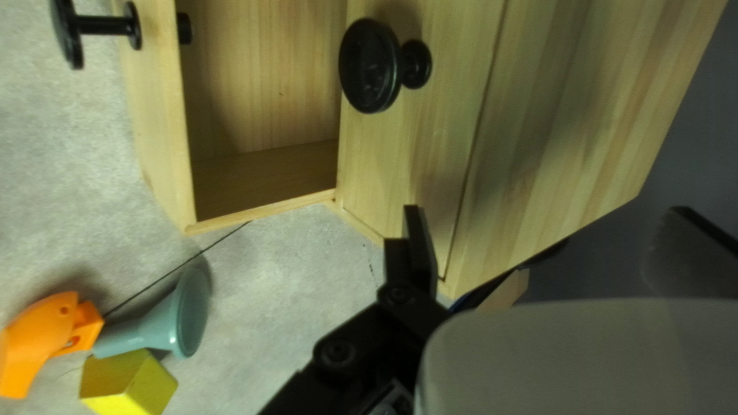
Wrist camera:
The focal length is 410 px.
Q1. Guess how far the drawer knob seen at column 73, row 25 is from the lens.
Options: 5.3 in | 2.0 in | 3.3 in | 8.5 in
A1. 5.3 in

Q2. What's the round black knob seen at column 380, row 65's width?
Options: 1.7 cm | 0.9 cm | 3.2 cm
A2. 3.2 cm

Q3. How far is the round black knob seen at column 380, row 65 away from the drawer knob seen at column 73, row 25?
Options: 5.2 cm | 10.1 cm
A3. 10.1 cm

